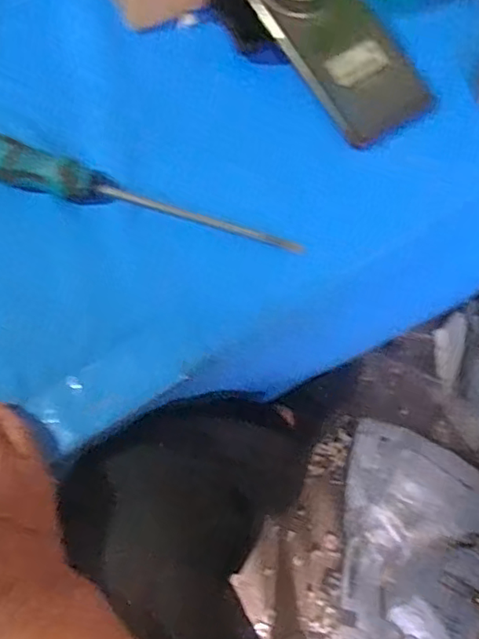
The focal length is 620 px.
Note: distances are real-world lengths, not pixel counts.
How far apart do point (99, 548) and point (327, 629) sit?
649mm

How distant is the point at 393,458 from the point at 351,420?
0.294 feet

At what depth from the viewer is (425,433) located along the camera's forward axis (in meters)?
1.00

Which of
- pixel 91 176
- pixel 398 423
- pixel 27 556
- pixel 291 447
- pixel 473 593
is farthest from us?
pixel 398 423

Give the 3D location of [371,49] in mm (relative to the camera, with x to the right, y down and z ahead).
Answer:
(96, -196, 459)

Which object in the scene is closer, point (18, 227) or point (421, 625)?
point (18, 227)

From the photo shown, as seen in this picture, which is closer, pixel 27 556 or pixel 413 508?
pixel 27 556

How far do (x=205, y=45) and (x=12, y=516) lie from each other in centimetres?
36.9

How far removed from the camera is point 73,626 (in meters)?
0.32

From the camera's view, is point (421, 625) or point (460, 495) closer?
point (421, 625)

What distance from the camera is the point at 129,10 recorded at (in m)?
0.50

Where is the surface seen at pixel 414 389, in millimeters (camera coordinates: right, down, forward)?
(290, 117, 1011)

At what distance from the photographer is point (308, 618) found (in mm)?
910

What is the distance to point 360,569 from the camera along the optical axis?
35.73 inches

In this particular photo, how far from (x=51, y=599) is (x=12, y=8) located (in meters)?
0.44

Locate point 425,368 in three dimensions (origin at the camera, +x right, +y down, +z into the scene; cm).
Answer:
(30.8, 8.2, 100.7)

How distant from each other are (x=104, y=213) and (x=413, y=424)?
72.3cm

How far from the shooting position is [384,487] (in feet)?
3.14

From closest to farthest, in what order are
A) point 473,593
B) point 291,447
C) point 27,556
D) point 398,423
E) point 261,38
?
1. point 27,556
2. point 261,38
3. point 291,447
4. point 473,593
5. point 398,423

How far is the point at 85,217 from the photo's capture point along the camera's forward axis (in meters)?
0.44

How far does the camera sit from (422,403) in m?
1.00

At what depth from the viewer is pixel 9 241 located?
16.89 inches

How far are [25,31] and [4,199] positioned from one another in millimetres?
158
